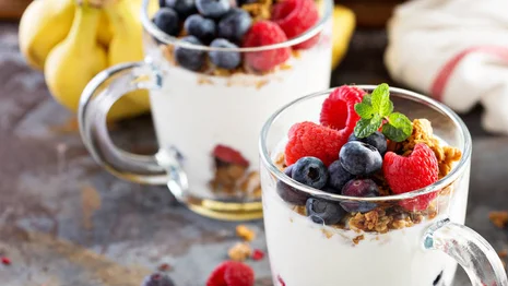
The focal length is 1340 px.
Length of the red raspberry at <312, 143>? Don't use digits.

twenty-one millimetres

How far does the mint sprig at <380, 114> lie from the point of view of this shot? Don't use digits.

four hundred eighty-six millimetres

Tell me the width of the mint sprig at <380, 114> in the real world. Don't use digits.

twenty-one millimetres

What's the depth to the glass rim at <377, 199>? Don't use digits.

four hundred seventy-four millimetres

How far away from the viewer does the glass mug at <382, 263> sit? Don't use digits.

four hundred ninety-three millimetres

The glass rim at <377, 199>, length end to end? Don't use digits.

seventy-eight millimetres

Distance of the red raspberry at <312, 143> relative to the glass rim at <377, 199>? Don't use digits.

thirty-five millimetres

